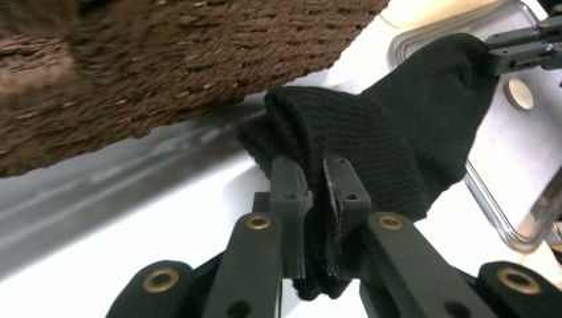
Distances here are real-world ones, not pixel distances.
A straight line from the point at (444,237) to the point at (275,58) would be 6.5 inches long.
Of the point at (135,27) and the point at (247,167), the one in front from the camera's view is the point at (135,27).
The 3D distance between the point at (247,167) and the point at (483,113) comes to 7.8 inches.
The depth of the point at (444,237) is 7.8 inches.
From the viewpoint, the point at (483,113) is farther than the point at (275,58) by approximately 3.2 inches.
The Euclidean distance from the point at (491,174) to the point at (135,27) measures 10.7 inches.
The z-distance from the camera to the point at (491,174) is 9.3 inches.
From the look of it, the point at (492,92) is 9.5 inches from the camera.
